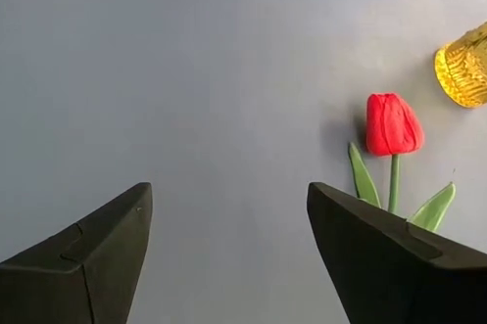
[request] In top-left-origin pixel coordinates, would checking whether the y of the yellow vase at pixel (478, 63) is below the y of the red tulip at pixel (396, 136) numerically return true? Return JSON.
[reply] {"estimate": "yes"}
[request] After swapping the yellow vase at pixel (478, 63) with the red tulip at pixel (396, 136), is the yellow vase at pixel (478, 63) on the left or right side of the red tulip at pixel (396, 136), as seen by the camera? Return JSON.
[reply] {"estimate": "left"}
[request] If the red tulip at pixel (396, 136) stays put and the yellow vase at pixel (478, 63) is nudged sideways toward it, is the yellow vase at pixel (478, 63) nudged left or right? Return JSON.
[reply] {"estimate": "left"}
